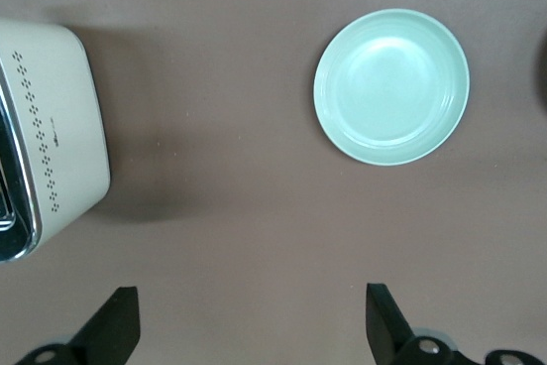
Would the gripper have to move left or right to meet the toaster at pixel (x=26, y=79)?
Looks like left.
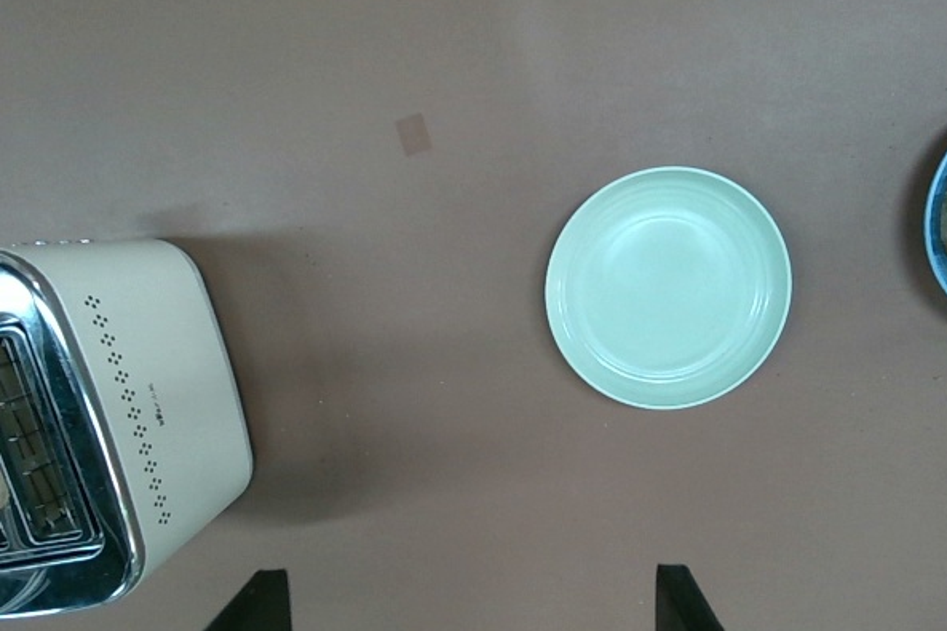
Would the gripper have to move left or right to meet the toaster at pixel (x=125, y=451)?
Looks like left.
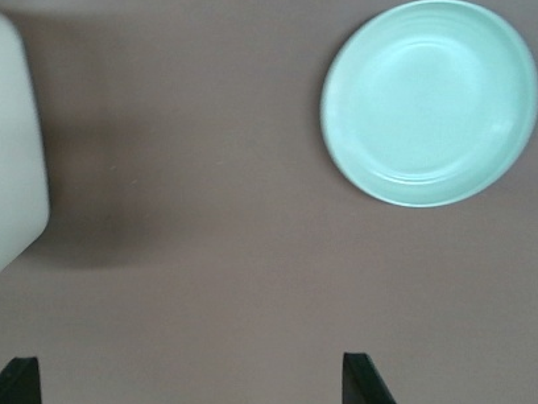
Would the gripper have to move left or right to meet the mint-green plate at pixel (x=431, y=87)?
Looks like right.
